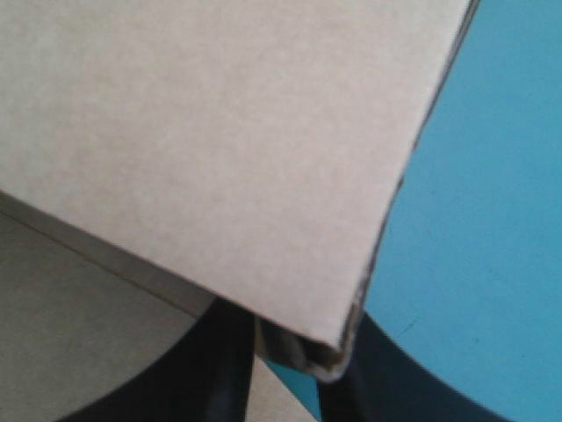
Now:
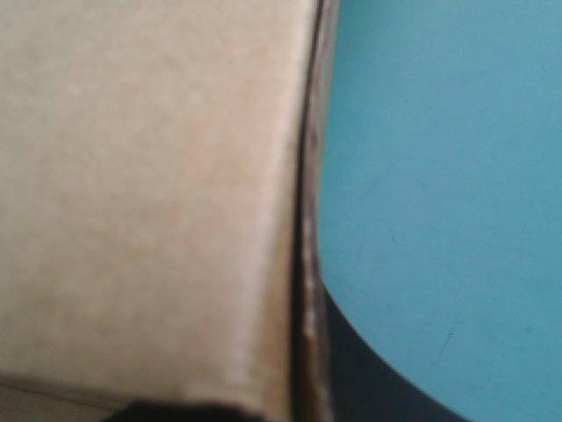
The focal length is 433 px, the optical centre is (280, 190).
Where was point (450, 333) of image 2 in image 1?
[412, 324]
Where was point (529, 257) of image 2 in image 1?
[502, 281]
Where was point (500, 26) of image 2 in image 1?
out of view
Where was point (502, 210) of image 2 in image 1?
[494, 235]
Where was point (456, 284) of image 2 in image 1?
[431, 286]
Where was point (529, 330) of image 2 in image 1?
[477, 340]
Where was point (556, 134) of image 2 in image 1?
out of view
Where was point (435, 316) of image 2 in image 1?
[405, 307]
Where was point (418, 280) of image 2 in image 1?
[400, 274]
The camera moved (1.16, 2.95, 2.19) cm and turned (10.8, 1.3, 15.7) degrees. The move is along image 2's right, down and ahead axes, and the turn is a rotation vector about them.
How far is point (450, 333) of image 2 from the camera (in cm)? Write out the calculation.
Same point in image 1: (412, 324)
Lens distortion: small
Corrected for the turn = (412, 324) rotated by (-10.8, -1.3, -15.7) degrees = (455, 374)
Parallax in y = 374 − 333 = 41 px
Pixels from centre = 374 − 190 = 184 px
Depth = (focal length × move down − pixels from centre × move ahead) ÷ parallax = (433 × 2.95 − 184 × 2.19) ÷ 41 = (1277.35 − 402.96) ÷ 41 = 874.39 ÷ 41 = 21.3 cm
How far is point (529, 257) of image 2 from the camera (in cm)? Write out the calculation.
Same point in image 1: (502, 281)
Lens distortion: small
Corrected for the turn = (502, 281) rotated by (-10.8, -1.3, -15.7) degrees = (528, 302)
Parallax in y = 302 − 257 = 45 px
Pixels from centre = 302 − 190 = 112 px
Depth = (focal length × move down − pixels from centre × move ahead) ÷ parallax = (433 × 2.95 − 112 × 2.19) ÷ 45 = (1277.35 − 245.28) ÷ 45 = 1032.07 ÷ 45 = 22.9 cm
